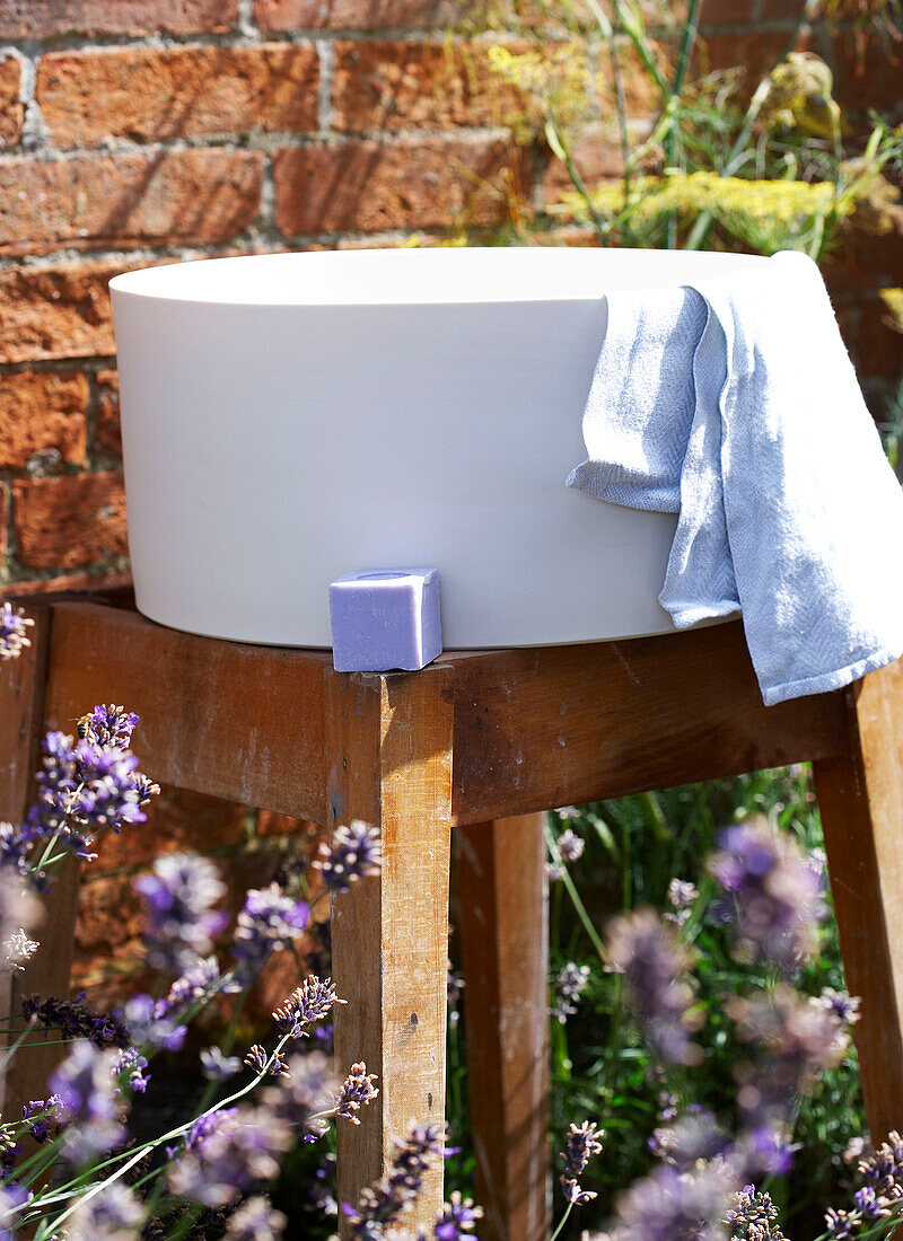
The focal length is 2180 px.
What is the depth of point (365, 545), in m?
1.192
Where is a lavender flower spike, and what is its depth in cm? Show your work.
Location: (656, 983)
Endpoints: (632, 913), (685, 1064)
Span in the image = sqrt((685 - 632)^2 + (1064 - 913)^2) = 160 px
Actual span: about 7.2 cm
Depth = focal length * actual span / span in the image = 2180 * 7.2 / 160 = 98.1 cm
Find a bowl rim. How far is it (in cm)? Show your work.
Location: (422, 275)
Endpoints: (110, 285), (765, 261)
Span in the image = sqrt((765 - 110)^2 + (285 - 261)^2) = 655 px
Actual span: about 43.7 cm
Depth = focal length * actual span / span in the image = 2180 * 43.7 / 655 = 145.4 cm
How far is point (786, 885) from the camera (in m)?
0.940
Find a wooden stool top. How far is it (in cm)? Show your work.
Location: (493, 711)
Endpoints: (52, 698), (848, 730)
Span in the image = sqrt((848 - 52)^2 + (730 - 698)^2) = 797 px
Actual span: about 46.2 cm
Depth = focal length * actual span / span in the image = 2180 * 46.2 / 797 = 126.4 cm
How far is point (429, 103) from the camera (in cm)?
178.4
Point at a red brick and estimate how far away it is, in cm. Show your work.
Location: (175, 94)
Endpoints: (38, 98), (314, 86)
Span in the image = sqrt((314 - 38)^2 + (98 - 86)^2) = 276 px
Actual span: about 20.8 cm
Depth = focal length * actual span / span in the image = 2180 * 20.8 / 276 = 164.3 cm
